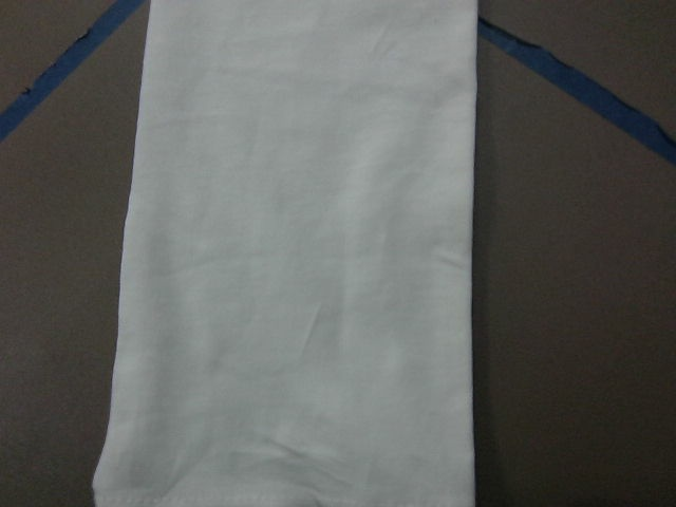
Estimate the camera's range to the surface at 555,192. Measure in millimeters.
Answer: Somewhere near 168 mm.
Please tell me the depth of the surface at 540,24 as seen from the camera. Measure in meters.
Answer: Roughly 0.182 m.
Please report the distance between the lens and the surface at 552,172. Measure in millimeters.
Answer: 170 mm.
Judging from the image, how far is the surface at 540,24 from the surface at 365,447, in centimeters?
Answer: The distance is about 16.3 cm.
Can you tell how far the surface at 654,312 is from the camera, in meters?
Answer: Depth: 0.157 m.
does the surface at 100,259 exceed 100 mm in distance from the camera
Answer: yep
